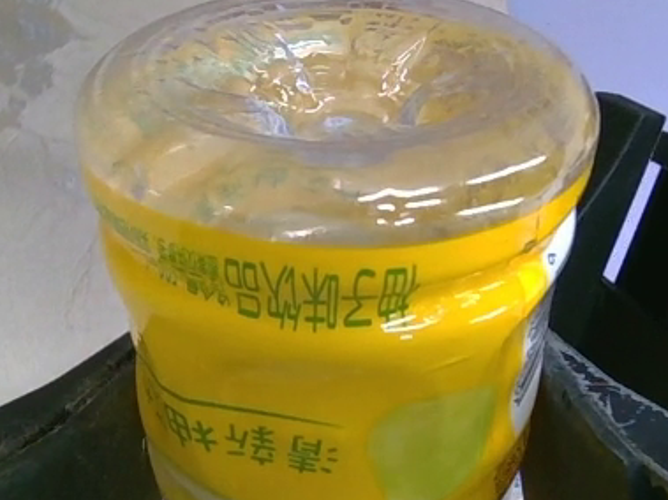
(1) Please tell me the depth of point (212,157) as seen from the camera. Answer in a sentence.
Solution: The depth is 8.6 centimetres.
(2) Please tell me the depth of point (623,432) as seen from the camera. Answer in a sentence.
Solution: The depth is 8.8 centimetres.
(3) Please tell me the depth of point (415,382) as seen from the camera. Answer in a sentence.
Solution: The depth is 8.9 centimetres.
(4) Please tell me the depth of point (575,270) as seen from the camera. Answer in a sentence.
Solution: The depth is 19.4 centimetres.
(5) Please tell me the depth of point (473,335) as seen from the camera. Answer in a sentence.
Solution: The depth is 8.8 centimetres.
(6) Please tell me the depth of point (89,398) as seen from the camera. Answer in a sentence.
Solution: The depth is 10.4 centimetres.
(7) Estimate the camera's range to point (233,154). Answer in a sentence.
Solution: It's 8.6 centimetres away.
